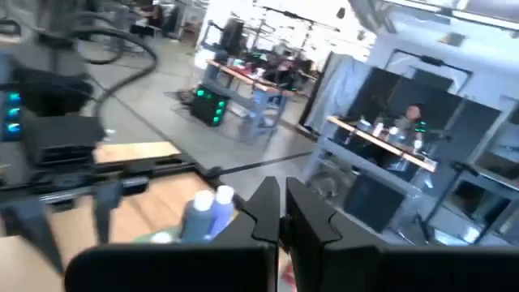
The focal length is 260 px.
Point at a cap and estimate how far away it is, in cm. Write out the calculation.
Pixel: (204, 198)
Endpoints: (201, 210), (206, 189)
Size in the image = √((206 - 201)² + (210 - 189)²) = 22 px
True size ≈ 3.4 cm
Depth = focal length × true size / size in the image = 260 × 3.4 / 22 = 40.2 cm
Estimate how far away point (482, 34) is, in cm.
322.9
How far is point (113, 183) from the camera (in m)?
0.289
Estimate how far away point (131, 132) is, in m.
2.716
